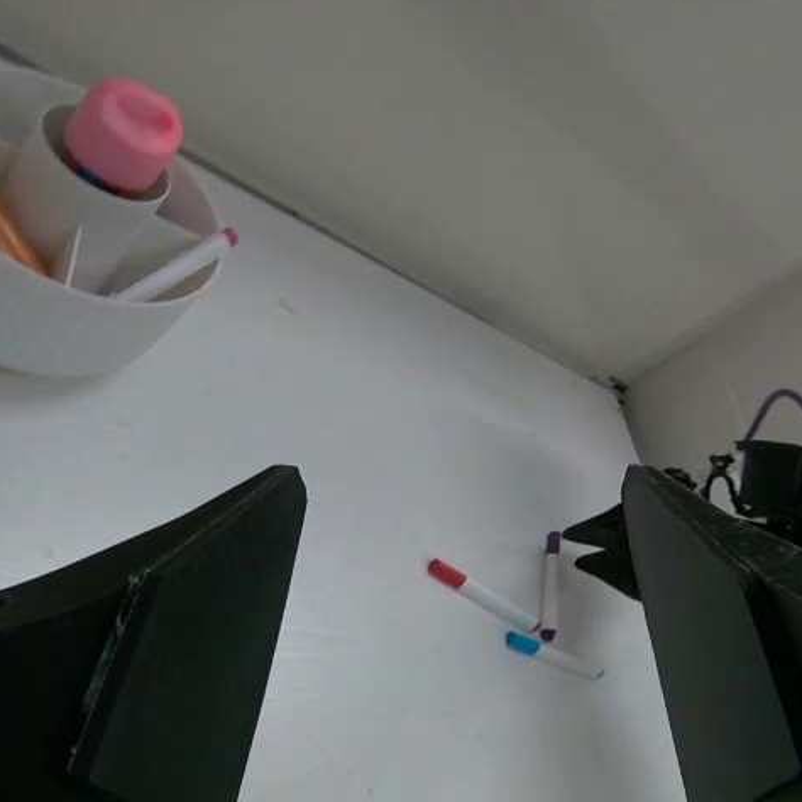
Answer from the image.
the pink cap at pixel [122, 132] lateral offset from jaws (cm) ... 16 to the left
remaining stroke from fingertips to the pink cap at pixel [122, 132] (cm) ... 20
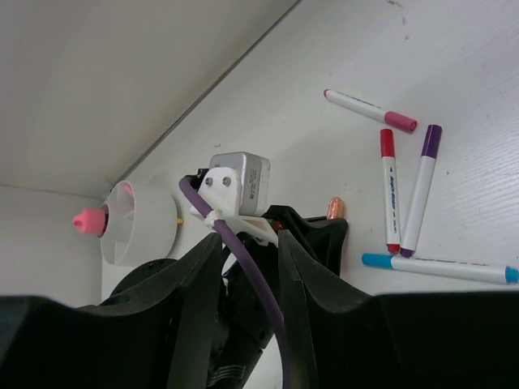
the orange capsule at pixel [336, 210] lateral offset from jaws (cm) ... 9 to the right
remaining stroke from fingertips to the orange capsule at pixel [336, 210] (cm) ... 13
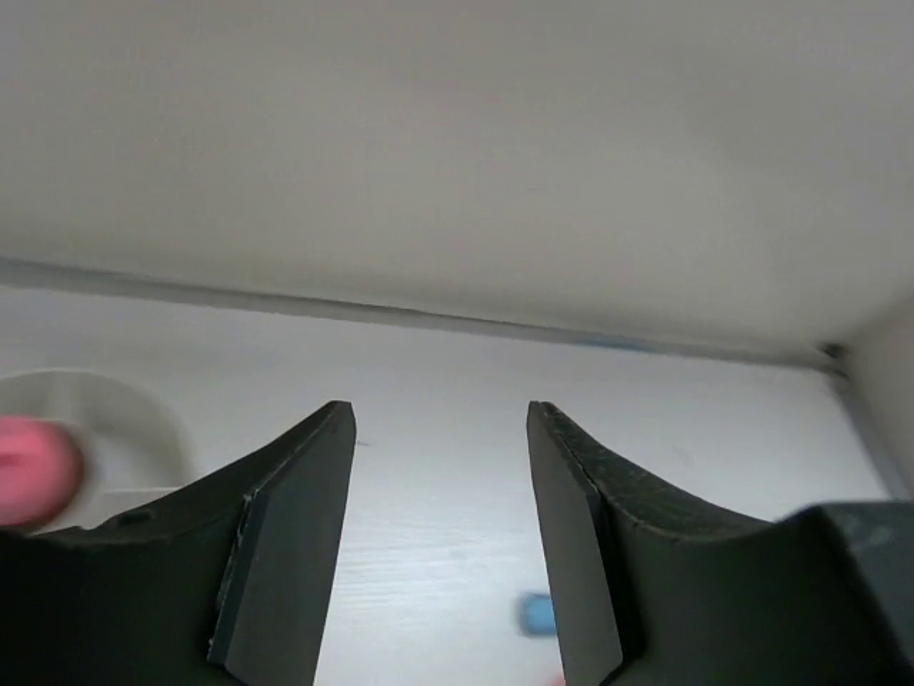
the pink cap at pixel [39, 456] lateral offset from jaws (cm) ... 18 to the left
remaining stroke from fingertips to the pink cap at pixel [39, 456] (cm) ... 3
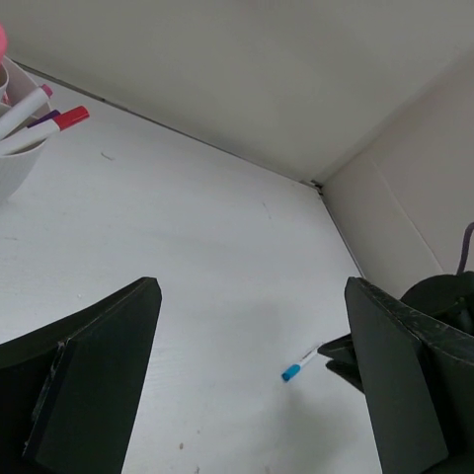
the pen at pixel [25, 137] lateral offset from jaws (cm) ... 20 to the left
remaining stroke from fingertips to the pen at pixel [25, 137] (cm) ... 19
